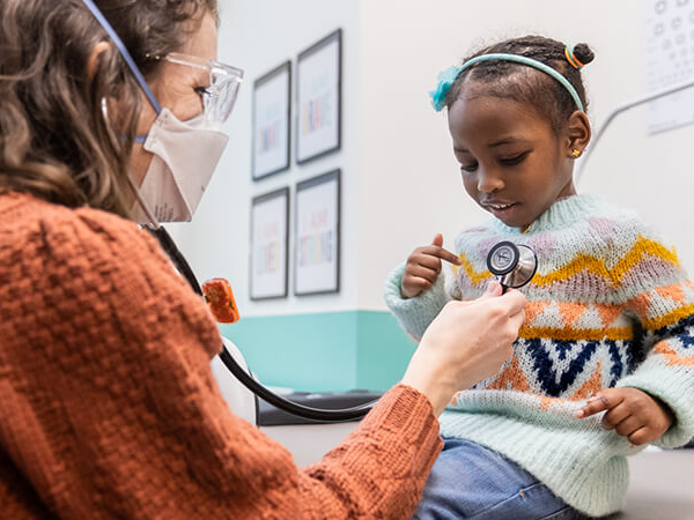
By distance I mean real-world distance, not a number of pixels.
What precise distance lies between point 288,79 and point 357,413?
2.16m

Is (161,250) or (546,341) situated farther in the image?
(546,341)

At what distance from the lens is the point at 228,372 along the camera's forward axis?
3.75 ft

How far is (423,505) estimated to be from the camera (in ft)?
3.00

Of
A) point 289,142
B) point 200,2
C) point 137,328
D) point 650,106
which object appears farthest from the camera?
point 289,142

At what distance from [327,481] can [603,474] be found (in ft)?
1.62

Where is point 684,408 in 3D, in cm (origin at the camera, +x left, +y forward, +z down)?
(-42, 93, 19)

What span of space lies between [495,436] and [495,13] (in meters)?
2.03

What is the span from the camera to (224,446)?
57 centimetres

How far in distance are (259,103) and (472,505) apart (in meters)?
2.56

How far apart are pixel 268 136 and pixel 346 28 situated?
65cm

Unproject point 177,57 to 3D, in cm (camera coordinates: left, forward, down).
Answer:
(17, 78, -21)

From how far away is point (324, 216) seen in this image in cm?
271

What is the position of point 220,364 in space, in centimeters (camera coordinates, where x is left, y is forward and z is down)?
(19, 113, 16)

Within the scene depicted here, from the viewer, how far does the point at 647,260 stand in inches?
39.8

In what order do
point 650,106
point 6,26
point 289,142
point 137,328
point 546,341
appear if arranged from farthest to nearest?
point 289,142 > point 650,106 > point 546,341 > point 6,26 > point 137,328

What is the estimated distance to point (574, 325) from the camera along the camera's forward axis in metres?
1.02

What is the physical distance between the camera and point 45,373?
53cm

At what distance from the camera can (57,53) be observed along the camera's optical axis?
653 mm

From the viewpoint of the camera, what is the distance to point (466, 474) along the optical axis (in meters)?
0.96

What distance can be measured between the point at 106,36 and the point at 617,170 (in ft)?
6.33

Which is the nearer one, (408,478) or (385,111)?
(408,478)

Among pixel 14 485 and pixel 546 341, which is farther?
pixel 546 341
